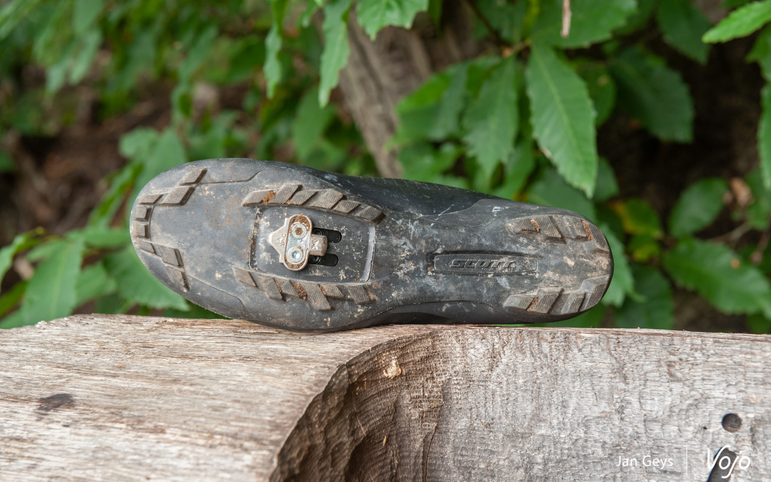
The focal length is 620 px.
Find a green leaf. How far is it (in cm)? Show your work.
Position in the image: (562, 118)
Edge pixels: (537, 44), (588, 195)
Size in pixels = sqrt((588 - 537)^2 + (195 - 44)^2) = 159 px
Real size ≈ 11.6 cm
Distance from the camera = focal length * real size / size in pixels = 620 * 11.6 / 159 = 45.2 cm
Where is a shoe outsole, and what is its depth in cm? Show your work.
Position in the image: (369, 251)
Edge pixels: (130, 228), (612, 270)
Size in pixels = sqrt((612 - 130)^2 + (270 - 228)^2) = 484 px
Real size ≈ 28.7 cm
Distance from the camera = focal length * real size / size in pixels = 620 * 28.7 / 484 = 36.8 cm
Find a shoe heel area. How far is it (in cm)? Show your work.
Position in the image: (564, 267)
Edge pixels: (553, 320), (574, 216)
Size in pixels = sqrt((574 - 553)^2 + (320 - 216)^2) = 106 px
Real size ≈ 6.4 cm
Distance from the camera = focal length * real size / size in pixels = 620 * 6.4 / 106 = 37.4 cm
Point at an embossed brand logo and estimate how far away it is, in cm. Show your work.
Position in the image: (484, 264)
Edge pixels: (434, 263), (537, 264)
Size in pixels = sqrt((537 - 434)^2 + (264 - 263)^2) = 103 px
Real size ≈ 6.3 cm
Distance from the camera = focal length * real size / size in pixels = 620 * 6.3 / 103 = 37.9 cm
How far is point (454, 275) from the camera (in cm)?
37.6
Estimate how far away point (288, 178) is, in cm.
35.9
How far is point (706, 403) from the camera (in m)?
0.311
